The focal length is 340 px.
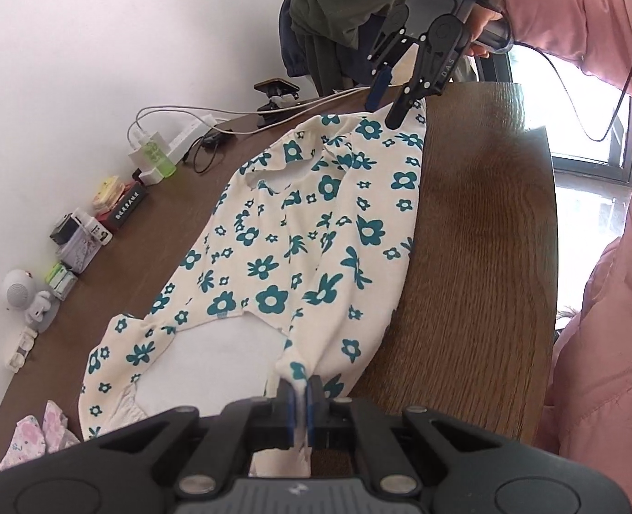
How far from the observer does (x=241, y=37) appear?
0.901 metres

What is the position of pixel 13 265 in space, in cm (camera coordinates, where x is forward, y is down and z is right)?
(48.6, -0.8, -60.7)

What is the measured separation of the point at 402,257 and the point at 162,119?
2.479 ft

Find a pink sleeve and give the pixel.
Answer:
[575, 20]

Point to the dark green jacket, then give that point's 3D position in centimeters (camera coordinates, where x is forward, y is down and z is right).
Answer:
(344, 12), at (63.3, -56.6, 7.3)

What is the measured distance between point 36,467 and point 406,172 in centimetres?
32.7

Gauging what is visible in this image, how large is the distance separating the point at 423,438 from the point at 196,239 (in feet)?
1.308

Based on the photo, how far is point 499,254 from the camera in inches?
9.12

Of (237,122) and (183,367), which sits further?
(237,122)

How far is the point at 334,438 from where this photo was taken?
3.61 inches

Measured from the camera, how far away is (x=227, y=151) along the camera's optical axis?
586mm

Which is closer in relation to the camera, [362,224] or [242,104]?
[362,224]

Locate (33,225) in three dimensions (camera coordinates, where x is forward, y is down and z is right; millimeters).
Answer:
(521, -88, -575)

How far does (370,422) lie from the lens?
3.29 inches

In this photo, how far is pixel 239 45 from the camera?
0.904 metres

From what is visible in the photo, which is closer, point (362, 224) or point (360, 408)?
point (360, 408)

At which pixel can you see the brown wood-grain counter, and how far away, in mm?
(482,228), 254 mm

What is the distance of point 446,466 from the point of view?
5.7 cm

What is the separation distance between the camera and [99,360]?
273mm

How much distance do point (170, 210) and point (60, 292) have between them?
29.0 cm
